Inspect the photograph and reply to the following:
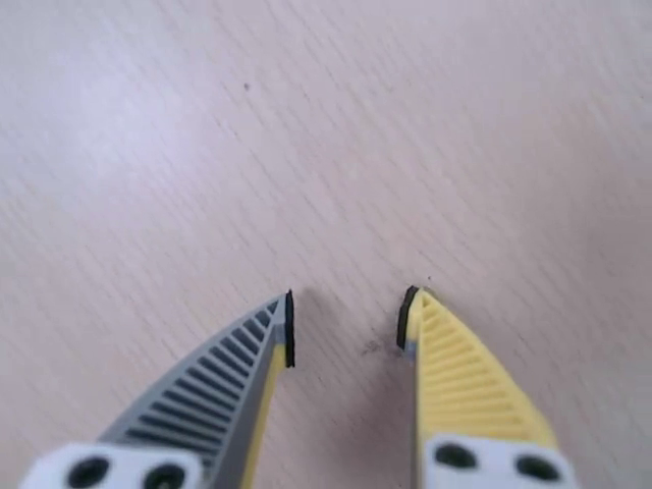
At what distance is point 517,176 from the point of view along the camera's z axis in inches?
4.69

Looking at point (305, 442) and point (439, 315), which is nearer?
point (439, 315)

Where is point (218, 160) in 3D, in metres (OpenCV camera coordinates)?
(-0.025, -0.021, 0.122)

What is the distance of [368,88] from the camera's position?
0.117 m

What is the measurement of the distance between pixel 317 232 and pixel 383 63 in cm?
4.6

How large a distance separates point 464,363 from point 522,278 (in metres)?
0.038

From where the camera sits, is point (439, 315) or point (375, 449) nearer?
point (439, 315)

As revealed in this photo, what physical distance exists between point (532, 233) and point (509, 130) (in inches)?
1.07

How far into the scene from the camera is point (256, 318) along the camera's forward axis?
0.368 feet

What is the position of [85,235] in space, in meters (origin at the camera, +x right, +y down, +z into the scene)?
(-0.063, -0.001, 0.127)

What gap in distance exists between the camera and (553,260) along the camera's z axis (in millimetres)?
122

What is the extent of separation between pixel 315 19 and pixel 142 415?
9.6 cm

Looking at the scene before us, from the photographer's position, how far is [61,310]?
0.428 feet

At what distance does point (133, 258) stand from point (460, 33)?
0.103m

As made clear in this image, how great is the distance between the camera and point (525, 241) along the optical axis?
12.2 cm

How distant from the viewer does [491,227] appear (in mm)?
121

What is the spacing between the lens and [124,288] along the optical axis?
12.9cm

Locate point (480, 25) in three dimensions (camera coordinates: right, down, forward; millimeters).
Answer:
(40, -52, 114)

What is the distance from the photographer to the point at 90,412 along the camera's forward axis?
135 millimetres

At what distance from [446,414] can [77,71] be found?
0.390 feet
